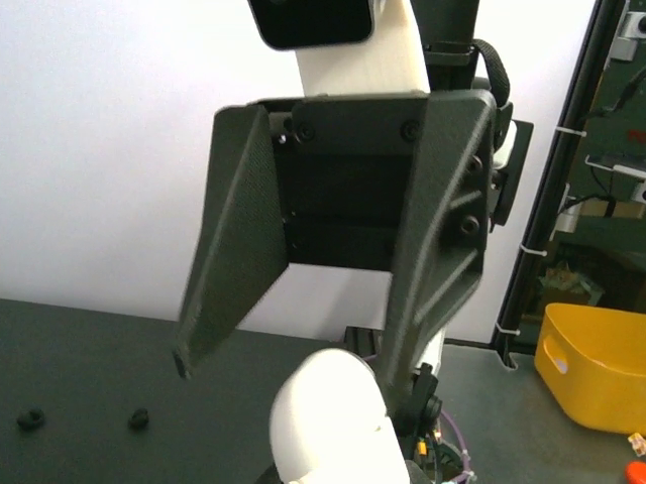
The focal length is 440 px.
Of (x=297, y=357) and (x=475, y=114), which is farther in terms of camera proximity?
(x=297, y=357)

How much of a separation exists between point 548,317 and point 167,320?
0.652 meters

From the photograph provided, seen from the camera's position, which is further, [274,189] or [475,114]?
[274,189]

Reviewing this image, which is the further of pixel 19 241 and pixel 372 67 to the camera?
pixel 19 241

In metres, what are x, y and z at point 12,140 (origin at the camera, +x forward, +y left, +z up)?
(0.735, 0.506, 0.165)

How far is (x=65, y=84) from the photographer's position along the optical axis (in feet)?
2.305

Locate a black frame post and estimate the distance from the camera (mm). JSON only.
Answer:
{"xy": [554, 198], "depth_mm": 702}

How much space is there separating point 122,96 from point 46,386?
0.440 m

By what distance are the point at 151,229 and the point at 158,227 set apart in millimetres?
13

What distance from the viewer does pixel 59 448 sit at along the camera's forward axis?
505 mm

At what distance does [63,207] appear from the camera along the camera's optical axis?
0.772 metres

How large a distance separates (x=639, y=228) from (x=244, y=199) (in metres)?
2.851

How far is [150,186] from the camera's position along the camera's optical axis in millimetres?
754

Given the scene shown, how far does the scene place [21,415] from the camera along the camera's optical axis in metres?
0.532

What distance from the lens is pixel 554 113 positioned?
682 mm

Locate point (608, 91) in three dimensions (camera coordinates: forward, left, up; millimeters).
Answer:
(679, -457, 242)

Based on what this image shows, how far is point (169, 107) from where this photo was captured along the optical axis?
709 millimetres

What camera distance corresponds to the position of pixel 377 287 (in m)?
0.810
